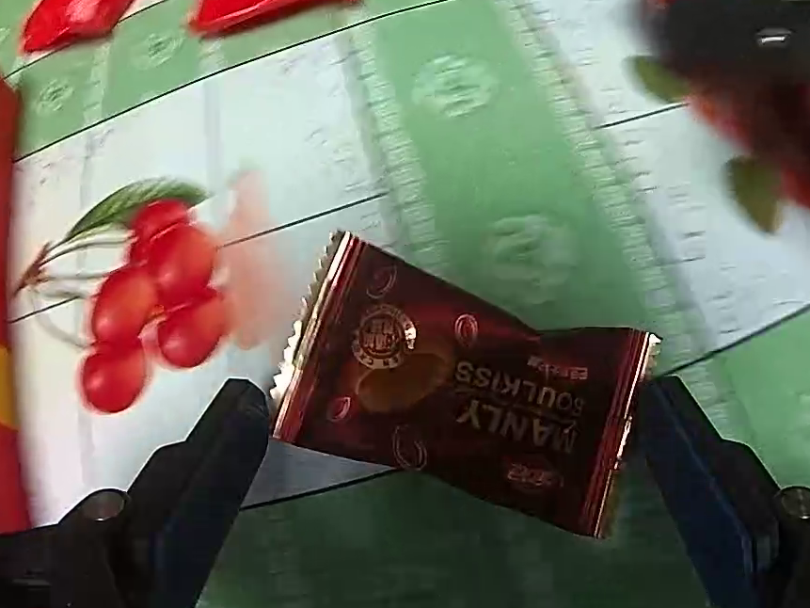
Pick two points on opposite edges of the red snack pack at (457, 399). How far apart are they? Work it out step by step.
True size ≈ 3.8 cm
Endpoints: (434, 475), (488, 304)
Size in the image = sqrt((488 - 434)^2 + (475 - 304)^2) = 179 px
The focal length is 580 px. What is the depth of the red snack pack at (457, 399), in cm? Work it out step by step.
Depth = focal length * true size / size in the image = 580 * 3.8 / 179 = 12.3 cm
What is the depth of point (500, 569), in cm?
10.5
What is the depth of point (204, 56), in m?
0.18
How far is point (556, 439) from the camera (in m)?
0.11
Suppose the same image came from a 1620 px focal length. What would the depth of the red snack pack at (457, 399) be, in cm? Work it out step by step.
Depth = focal length * true size / size in the image = 1620 * 3.8 / 179 = 34.4 cm
